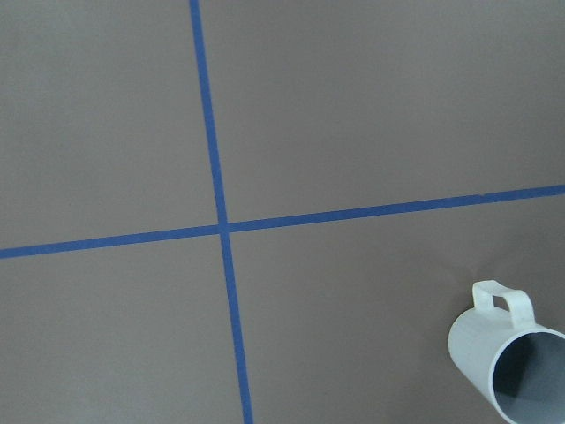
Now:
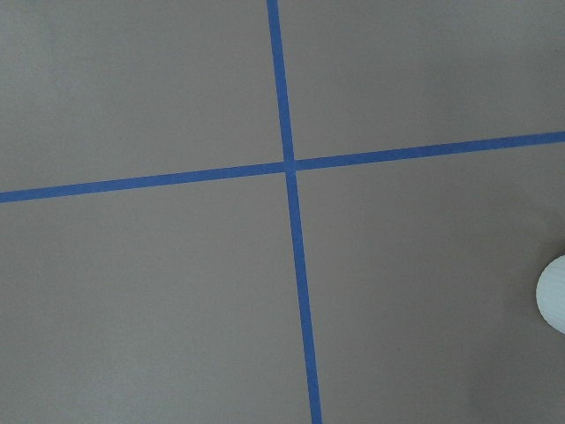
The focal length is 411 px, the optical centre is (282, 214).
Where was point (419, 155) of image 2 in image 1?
[340, 218]
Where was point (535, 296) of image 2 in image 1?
[447, 345]
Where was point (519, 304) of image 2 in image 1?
[432, 352]
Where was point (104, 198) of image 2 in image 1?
[58, 258]
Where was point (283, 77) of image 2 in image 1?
[217, 148]
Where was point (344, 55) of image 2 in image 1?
[271, 127]
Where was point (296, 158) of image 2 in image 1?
[229, 221]
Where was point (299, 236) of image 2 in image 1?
[233, 291]
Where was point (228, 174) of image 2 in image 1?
[168, 236]
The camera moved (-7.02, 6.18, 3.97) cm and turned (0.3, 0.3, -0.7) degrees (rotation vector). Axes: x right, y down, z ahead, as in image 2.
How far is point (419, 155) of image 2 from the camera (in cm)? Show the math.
Match in image 1: (340, 218)
Lens distortion: small
Without the rotation = (340, 218) rotated by (-0.3, -0.3, 0.7) degrees = (338, 221)
Disparity in x = 338 - 419 = -81 px
Pixels from centre = 338 - 282 = 56 px
Depth = (focal length · move right - pixels from centre · move ahead) / disparity = (411 · (-7.02) - 56 · 3.97) / (-81) = (-2885.22 - 222.32) / (-81) = -3107.54 / (-81) = 38.4 cm
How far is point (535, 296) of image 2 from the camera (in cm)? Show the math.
Match in image 1: (447, 345)
Lens distortion: small
Without the rotation = (447, 345) rotated by (-0.3, -0.3, 0.7) degrees = (443, 349)
Disparity in x = 443 - 535 = -92 px
Pixels from centre = 443 - 282 = 161 px
Depth = (focal length · move right - pixels from centre · move ahead) / disparity = (411 · (-7.02) - 161 · 3.97) / (-92) = (-2885.22 - 639.17) / (-92) = -3524.39 / (-92) = 38.3 cm
